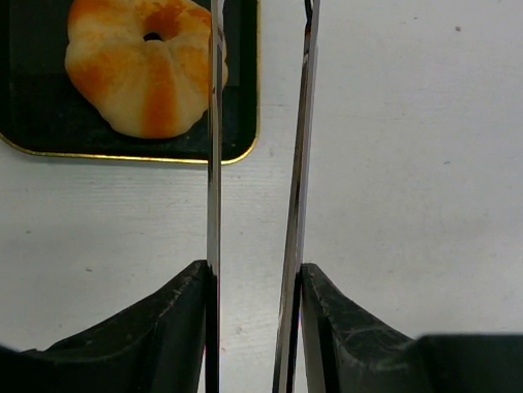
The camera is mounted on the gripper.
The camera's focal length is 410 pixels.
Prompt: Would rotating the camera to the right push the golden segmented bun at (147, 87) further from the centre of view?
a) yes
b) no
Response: a) yes

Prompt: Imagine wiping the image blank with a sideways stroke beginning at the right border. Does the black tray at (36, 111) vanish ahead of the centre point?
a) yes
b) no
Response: b) no

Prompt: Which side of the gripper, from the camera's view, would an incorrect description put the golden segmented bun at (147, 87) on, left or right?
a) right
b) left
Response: a) right

